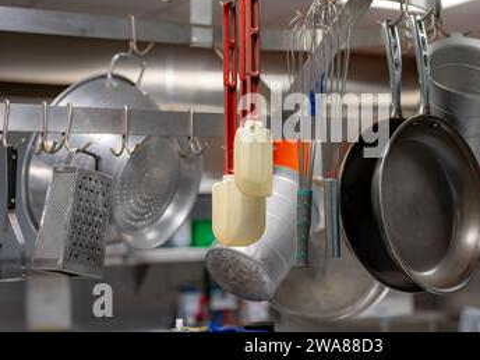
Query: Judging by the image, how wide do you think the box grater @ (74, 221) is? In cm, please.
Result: It measures about 11cm.
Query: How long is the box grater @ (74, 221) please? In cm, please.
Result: Around 20cm, longest side.
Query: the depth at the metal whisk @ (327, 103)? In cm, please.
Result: About 215cm from the camera.
